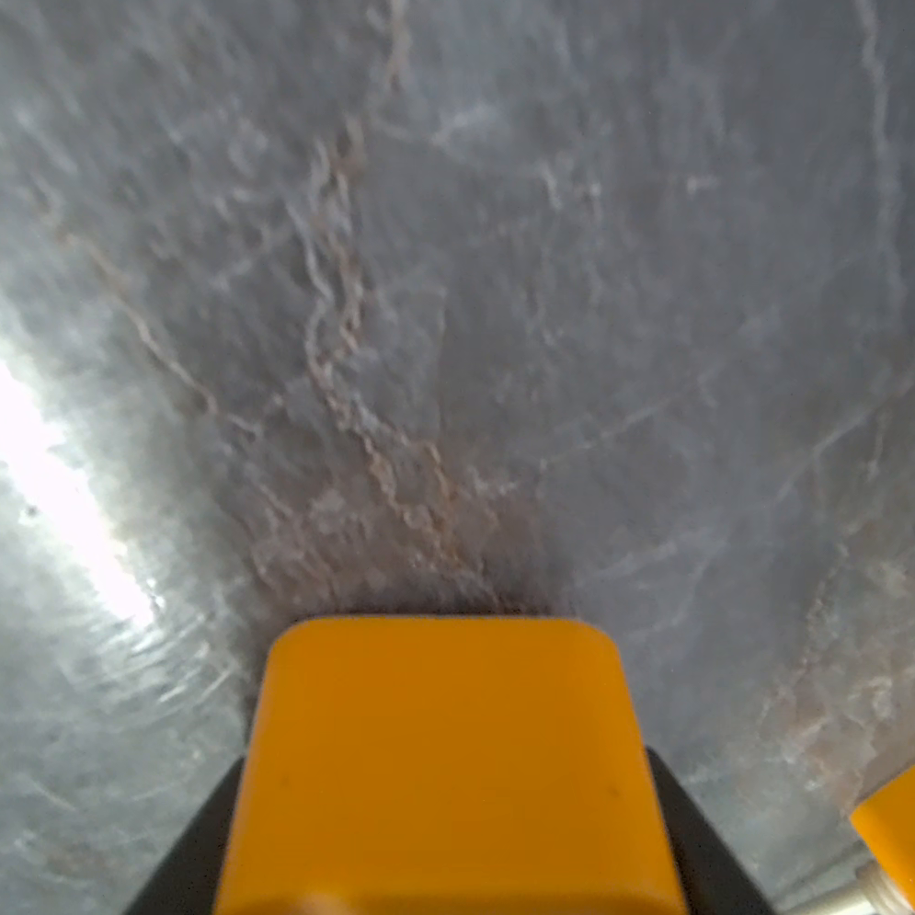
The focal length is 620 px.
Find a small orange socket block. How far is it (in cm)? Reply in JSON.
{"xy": [450, 855], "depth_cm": 6.1}
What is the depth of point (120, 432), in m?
0.07
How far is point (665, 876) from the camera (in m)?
0.06
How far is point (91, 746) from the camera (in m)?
0.09
